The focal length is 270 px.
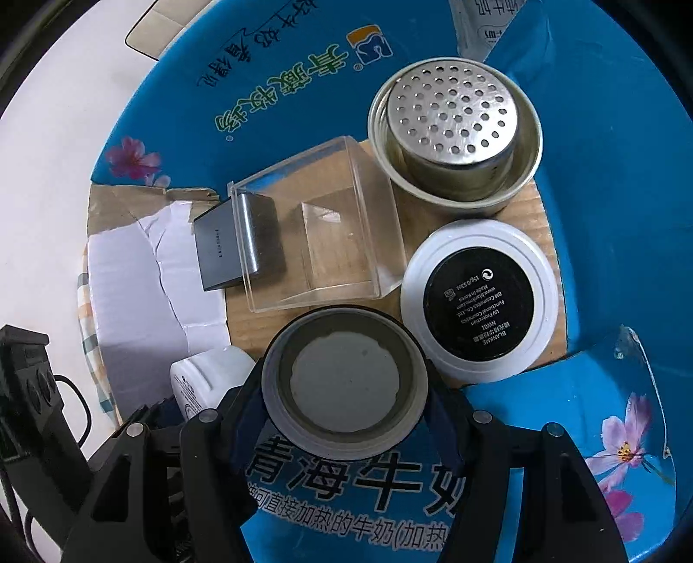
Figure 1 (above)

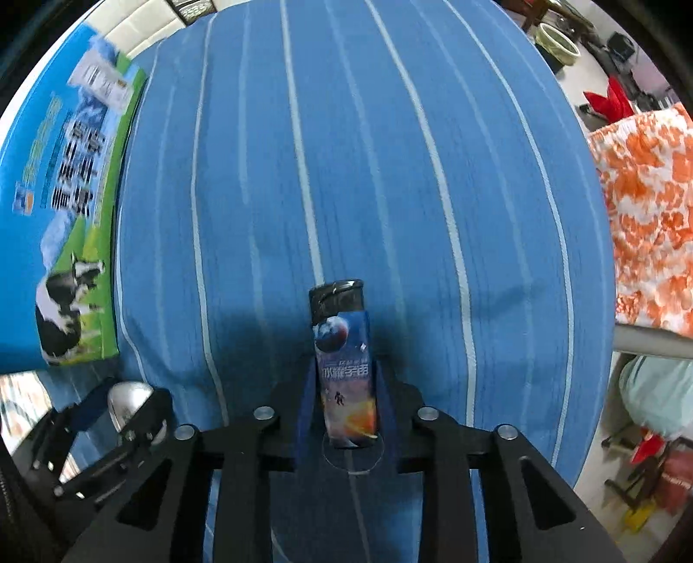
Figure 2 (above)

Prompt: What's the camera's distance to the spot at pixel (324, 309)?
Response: about 4 inches

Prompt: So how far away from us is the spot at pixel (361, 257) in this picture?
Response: about 5 inches

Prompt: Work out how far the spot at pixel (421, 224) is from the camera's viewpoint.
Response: about 5 inches

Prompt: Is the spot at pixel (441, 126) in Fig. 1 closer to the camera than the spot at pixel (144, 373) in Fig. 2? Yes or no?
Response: yes

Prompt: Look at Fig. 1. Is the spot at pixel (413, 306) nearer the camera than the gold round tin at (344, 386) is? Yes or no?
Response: no

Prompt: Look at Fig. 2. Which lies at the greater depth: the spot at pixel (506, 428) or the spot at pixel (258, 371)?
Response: the spot at pixel (258, 371)

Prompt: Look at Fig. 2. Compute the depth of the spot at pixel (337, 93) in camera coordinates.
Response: about 5 inches

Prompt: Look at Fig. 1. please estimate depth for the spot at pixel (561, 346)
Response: about 4 inches

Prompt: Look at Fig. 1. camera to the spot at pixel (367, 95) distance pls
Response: about 4 inches

